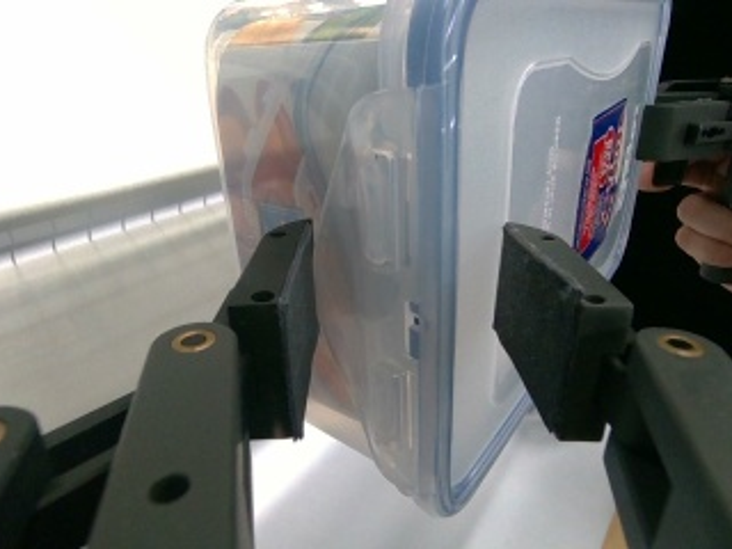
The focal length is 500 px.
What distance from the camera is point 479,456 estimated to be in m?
0.17

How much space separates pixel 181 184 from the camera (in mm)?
467

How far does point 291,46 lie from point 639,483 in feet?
0.39

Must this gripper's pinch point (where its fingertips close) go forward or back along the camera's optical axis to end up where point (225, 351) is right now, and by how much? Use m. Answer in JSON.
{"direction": "back", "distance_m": 0.036}

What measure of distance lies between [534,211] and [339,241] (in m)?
0.07

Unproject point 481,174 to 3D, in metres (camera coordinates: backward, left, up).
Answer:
(-0.122, -0.028, 0.024)

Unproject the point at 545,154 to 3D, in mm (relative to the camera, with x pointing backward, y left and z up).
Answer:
(-167, -61, 41)

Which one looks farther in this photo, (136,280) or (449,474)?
(136,280)

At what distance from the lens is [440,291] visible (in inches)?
4.43

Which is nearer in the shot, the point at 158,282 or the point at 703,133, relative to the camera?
the point at 703,133

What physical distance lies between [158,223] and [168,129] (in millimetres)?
116

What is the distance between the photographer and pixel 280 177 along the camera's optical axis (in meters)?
0.15

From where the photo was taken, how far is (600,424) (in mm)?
87

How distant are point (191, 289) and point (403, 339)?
0.933ft

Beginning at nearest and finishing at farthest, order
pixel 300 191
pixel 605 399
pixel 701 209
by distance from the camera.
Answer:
pixel 605 399 < pixel 300 191 < pixel 701 209

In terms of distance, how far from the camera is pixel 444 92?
0.10m

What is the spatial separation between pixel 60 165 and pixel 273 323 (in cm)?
41.5

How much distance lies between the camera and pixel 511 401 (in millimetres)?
181

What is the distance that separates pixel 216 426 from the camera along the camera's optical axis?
0.201 feet

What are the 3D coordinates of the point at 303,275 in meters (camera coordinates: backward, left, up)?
(-0.100, 0.013, 0.000)

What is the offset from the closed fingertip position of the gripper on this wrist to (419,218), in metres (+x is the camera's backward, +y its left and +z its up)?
(0.005, 0.001, 0.014)

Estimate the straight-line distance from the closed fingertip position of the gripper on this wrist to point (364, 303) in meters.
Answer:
0.03

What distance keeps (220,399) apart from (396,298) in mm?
63

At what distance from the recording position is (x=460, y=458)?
6.37 inches

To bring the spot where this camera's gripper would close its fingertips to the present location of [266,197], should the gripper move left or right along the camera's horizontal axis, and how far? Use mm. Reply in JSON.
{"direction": "left", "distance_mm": 43}

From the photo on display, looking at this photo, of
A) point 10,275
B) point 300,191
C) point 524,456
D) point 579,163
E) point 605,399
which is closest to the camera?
point 605,399

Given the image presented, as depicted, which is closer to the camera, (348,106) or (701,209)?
(348,106)
